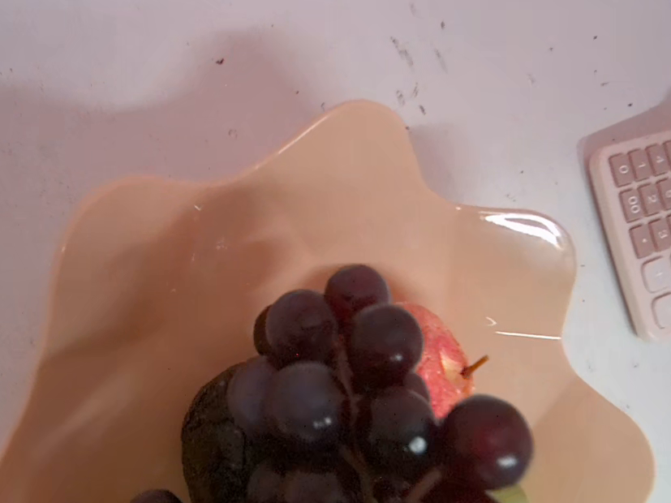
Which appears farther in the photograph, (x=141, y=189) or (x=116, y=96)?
(x=116, y=96)

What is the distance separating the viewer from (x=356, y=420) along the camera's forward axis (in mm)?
130

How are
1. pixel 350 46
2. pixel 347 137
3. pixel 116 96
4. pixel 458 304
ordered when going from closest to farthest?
pixel 347 137
pixel 116 96
pixel 458 304
pixel 350 46

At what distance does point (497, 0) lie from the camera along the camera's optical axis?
373 millimetres

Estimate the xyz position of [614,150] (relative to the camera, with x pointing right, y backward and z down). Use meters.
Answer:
(0.173, -0.381, -0.056)

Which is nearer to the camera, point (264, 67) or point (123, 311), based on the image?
point (123, 311)

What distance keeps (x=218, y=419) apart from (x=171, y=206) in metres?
0.06

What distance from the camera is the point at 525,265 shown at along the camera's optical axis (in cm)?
24.9

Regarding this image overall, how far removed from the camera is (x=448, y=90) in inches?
12.94

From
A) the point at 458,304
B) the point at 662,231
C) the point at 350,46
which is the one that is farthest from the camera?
the point at 662,231

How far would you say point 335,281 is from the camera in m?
0.15

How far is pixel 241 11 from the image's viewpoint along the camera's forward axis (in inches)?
10.40

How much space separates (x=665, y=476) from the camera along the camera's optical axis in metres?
0.35

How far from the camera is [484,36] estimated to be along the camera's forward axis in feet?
1.18

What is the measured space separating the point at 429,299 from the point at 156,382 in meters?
0.13

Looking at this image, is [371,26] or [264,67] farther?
[371,26]

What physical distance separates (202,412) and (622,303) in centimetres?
30.3

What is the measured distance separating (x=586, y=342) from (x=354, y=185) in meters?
0.21

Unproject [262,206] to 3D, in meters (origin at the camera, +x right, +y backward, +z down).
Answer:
(-0.027, -0.196, -0.014)

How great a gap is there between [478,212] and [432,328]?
55mm

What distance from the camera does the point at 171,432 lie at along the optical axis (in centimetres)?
18.5

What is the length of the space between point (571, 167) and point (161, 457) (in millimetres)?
308

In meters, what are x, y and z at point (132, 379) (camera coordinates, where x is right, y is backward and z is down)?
(-0.070, -0.177, 0.041)
